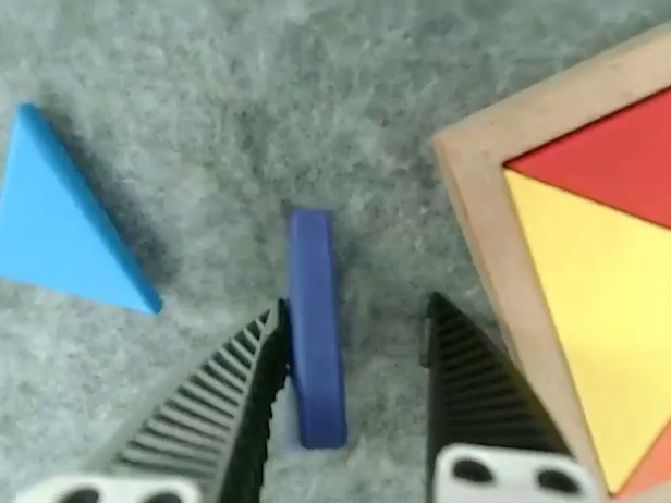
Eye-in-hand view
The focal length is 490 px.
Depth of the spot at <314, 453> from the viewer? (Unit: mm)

approximately 132 mm

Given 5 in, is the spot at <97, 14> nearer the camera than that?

yes

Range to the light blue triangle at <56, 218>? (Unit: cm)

approximately 9.8 cm

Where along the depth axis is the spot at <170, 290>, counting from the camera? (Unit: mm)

approximately 114 mm

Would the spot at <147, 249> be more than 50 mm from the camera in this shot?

yes

